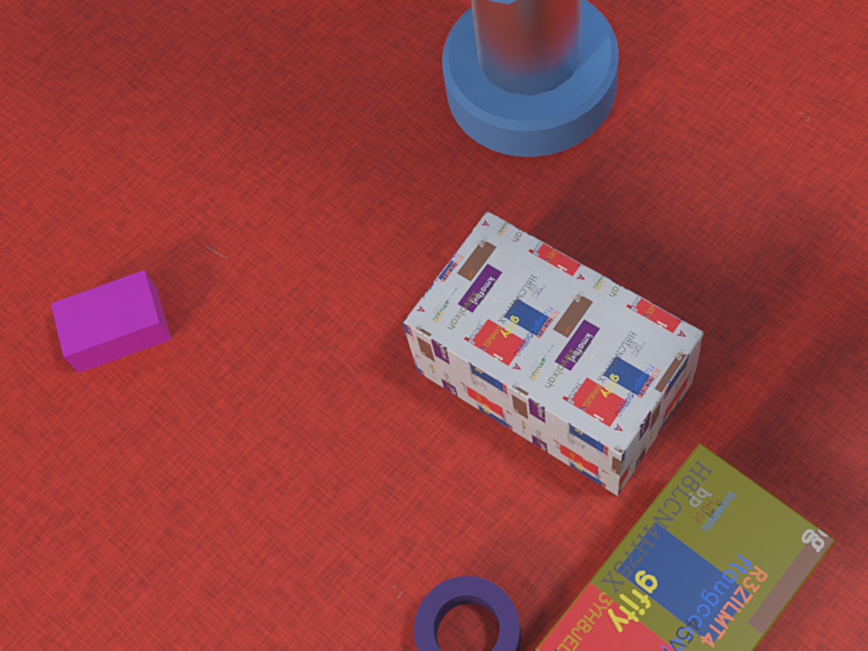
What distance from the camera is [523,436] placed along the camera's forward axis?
0.66m

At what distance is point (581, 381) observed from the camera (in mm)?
598

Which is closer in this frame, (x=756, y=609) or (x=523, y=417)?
(x=756, y=609)

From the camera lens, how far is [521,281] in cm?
62.3

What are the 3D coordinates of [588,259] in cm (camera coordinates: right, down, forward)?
(8.6, -3.7, 69.7)

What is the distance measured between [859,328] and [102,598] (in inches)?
16.54

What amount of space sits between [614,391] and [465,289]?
90 mm

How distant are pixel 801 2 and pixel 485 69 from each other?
203 millimetres

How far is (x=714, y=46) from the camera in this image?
2.448ft

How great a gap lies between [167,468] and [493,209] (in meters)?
0.23

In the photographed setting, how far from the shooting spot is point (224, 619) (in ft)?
2.08

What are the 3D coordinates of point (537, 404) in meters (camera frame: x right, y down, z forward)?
(0.049, 0.038, 0.596)

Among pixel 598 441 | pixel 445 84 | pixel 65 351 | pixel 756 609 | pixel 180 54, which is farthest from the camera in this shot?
pixel 180 54

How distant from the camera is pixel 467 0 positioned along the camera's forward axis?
2.556 feet

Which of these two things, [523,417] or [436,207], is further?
[436,207]

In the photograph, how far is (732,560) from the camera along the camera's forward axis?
0.56m

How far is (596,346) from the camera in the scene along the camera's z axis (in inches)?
23.80
